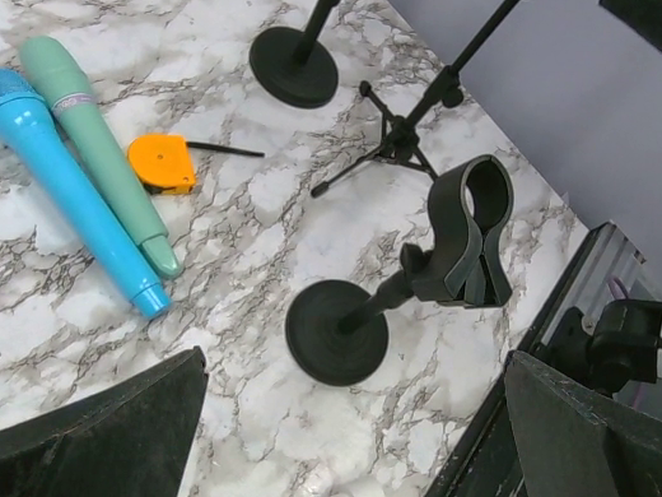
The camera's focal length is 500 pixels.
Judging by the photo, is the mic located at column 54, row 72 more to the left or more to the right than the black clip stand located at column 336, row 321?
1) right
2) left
2)
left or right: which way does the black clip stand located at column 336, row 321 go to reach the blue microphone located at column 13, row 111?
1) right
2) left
2)
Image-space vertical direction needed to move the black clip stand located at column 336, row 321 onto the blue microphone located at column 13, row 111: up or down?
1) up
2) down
1)
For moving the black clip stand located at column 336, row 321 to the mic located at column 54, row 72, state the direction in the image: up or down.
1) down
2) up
2)
